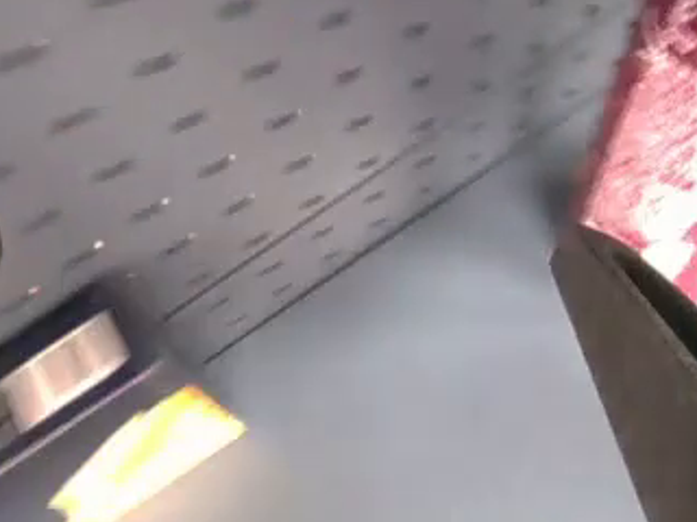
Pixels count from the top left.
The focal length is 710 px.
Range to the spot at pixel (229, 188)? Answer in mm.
246 millimeters
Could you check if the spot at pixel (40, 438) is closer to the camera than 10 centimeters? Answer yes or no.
no
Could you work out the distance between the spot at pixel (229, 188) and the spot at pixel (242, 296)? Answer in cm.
7.2 centimeters
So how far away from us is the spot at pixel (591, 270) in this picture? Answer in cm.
12.4 centimeters
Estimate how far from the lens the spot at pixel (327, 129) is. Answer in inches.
10.0 inches
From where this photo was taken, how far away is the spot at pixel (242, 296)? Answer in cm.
30.5 centimeters
